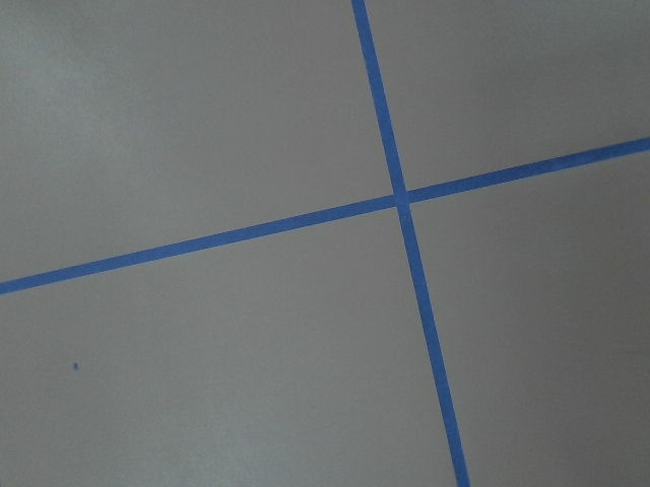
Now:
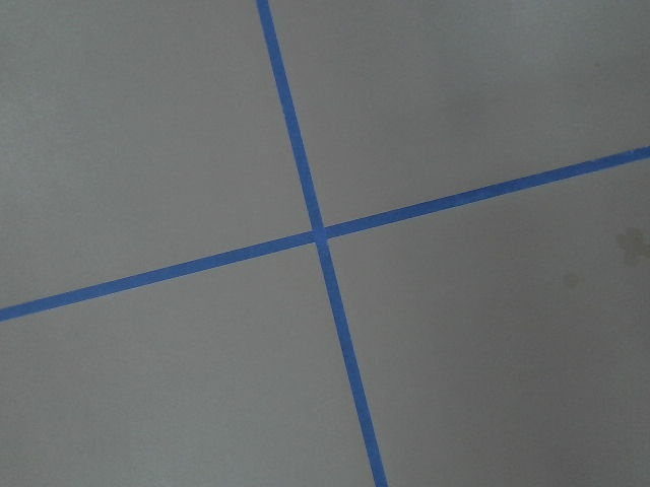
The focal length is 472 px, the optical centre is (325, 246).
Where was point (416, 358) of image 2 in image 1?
[499, 331]
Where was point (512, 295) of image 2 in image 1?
[608, 269]
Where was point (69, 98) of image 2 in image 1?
[149, 54]
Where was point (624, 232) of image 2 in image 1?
out of view
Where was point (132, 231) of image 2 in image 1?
[210, 191]
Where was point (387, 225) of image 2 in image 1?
[474, 190]
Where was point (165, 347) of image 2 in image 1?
[241, 308]
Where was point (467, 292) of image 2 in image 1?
[558, 264]
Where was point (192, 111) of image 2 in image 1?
[272, 67]
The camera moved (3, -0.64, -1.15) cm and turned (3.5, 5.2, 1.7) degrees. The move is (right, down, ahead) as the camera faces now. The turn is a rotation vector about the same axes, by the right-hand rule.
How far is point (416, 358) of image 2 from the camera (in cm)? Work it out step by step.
Same point in image 1: (499, 331)
Lens distortion: small
With the camera's turn undone = (499, 331) rotated by (-3.5, -5.2, -1.7) degrees = (456, 354)
Disparity in x = 456 - 416 = 40 px
Pixels from centre = 456 - 325 = 131 px
Depth = (focal length × move right - pixels from centre × move ahead) / disparity = (472 × 3 - 131 × (-1.15)) / 40 = (1416 - (-150.65)) / 40 = 1566.65 / 40 = 39.2 cm
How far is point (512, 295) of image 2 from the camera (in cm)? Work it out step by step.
Same point in image 1: (608, 269)
Lens distortion: small
With the camera's turn undone = (608, 269) rotated by (-3.5, -5.2, -1.7) degrees = (555, 289)
Disparity in x = 555 - 512 = 43 px
Pixels from centre = 555 - 325 = 230 px
Depth = (focal length × move right - pixels from centre × move ahead) / disparity = (472 × 3 - 230 × (-1.15)) / 43 = (1416 - (-264.5)) / 43 = 1680.5 / 43 = 39.1 cm
